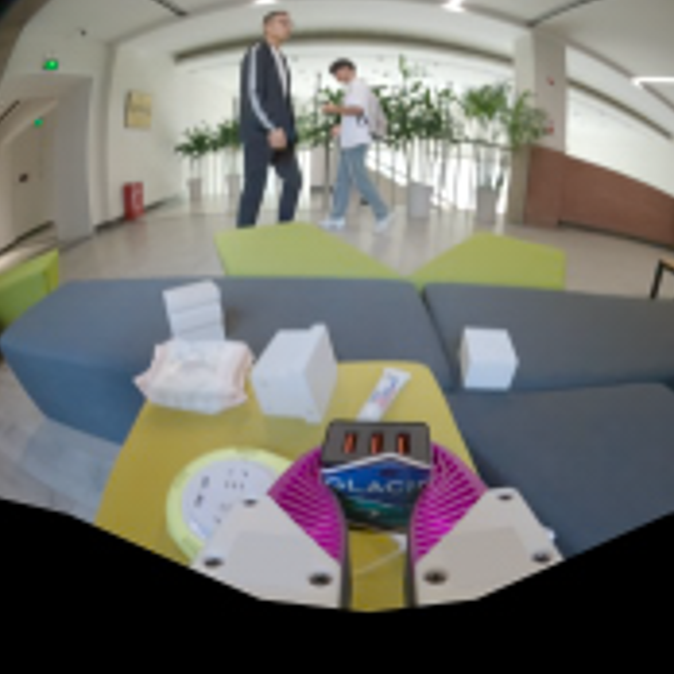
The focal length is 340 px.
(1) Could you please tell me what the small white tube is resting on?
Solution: The small white tube is resting on the yellow surface.
(2) Verify: the white box @ (296,369) has smaller depth from the camera than the point @ (369,474). Return a boolean.
Solution: false
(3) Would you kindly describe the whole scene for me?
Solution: This is a bright indoor lobby with blue-grey and green seating, a yellow surface holding several items, and a gripper with purple ribbed fingers holding a dark block. In the background, two people are walking past a row of potted plants.
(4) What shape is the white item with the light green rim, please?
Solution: It is round.
(5) Judge whether the yellow table @ (176,455) lies more than 620 mm away from the camera. Return a boolean.
Solution: false
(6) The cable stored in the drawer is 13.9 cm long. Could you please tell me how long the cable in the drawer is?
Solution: The cable in the drawer is 13.9 cm long.
